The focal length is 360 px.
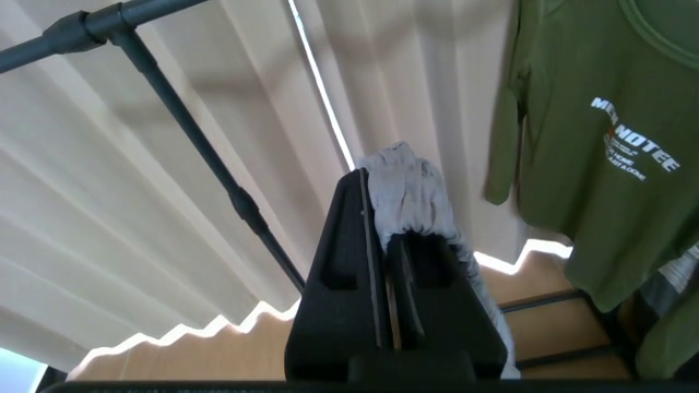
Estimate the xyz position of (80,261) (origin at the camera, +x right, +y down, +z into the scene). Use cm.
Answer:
(-77.2, 18.7, 102.5)

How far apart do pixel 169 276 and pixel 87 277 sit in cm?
23.7

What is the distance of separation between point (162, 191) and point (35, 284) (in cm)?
60.1

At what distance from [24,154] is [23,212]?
0.208 m

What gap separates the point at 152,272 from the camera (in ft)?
3.617

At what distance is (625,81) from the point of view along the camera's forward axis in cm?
47.7

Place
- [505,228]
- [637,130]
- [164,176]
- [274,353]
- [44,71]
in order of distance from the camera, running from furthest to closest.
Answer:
1. [274,353]
2. [505,228]
3. [164,176]
4. [44,71]
5. [637,130]

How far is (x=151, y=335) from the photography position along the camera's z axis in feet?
4.668

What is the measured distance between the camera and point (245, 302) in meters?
1.349

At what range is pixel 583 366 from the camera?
0.982 metres

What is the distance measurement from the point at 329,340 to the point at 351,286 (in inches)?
0.67

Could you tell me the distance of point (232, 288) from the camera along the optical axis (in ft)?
4.170

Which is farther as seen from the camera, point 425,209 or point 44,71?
point 44,71

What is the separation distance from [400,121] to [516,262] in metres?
0.701

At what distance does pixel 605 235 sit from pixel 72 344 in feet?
5.935

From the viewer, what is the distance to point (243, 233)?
1.005 m

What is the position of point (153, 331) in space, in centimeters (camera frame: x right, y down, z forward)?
(-76.4, 52.8, 139.8)

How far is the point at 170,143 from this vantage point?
759mm

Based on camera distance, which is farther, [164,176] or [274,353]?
[274,353]

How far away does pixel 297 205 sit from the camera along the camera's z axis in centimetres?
96.4

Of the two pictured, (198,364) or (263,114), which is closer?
(263,114)

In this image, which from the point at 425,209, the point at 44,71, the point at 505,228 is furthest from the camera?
the point at 505,228

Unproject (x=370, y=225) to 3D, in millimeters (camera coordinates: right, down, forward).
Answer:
(7, 9, 109)
